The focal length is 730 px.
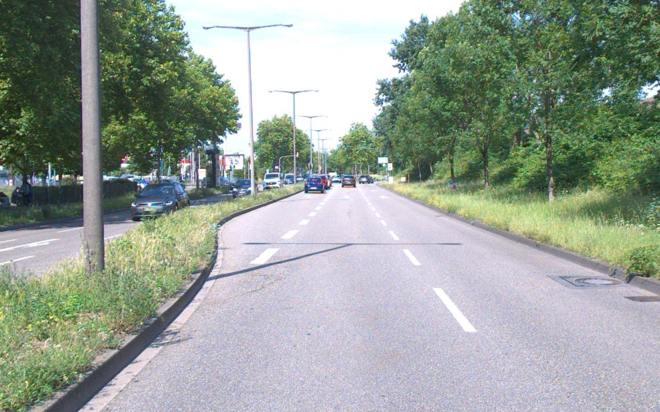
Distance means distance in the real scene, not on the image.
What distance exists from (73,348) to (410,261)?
30.4 feet

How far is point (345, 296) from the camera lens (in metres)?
9.66

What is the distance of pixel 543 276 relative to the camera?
1155 cm

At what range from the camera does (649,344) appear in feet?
22.2

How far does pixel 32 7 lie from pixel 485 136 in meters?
28.7

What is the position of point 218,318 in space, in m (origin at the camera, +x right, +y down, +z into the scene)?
(-1.22, 1.18, 8.12)

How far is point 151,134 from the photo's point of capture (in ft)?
175

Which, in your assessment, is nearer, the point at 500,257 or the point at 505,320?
the point at 505,320

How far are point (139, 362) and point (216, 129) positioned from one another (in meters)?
55.0

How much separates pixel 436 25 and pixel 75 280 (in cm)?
3950

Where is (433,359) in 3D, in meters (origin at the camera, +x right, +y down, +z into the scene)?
(0.90, 1.27, 6.32)

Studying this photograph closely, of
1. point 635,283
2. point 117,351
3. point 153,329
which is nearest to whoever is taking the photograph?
point 117,351

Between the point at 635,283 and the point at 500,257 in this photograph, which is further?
the point at 500,257

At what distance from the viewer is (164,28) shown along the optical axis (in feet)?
131

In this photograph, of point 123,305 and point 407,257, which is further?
point 407,257

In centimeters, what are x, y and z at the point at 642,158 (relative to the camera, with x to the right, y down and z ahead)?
(1206, -173, 2752)

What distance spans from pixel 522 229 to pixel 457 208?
12.0 metres

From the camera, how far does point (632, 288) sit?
1036 cm

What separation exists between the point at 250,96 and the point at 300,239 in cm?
2532

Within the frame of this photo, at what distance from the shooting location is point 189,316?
8.24m

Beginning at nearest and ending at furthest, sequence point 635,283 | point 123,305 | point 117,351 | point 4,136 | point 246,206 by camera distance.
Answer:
1. point 117,351
2. point 123,305
3. point 635,283
4. point 246,206
5. point 4,136

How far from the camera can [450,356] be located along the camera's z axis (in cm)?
630

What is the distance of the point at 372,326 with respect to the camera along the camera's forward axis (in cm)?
762
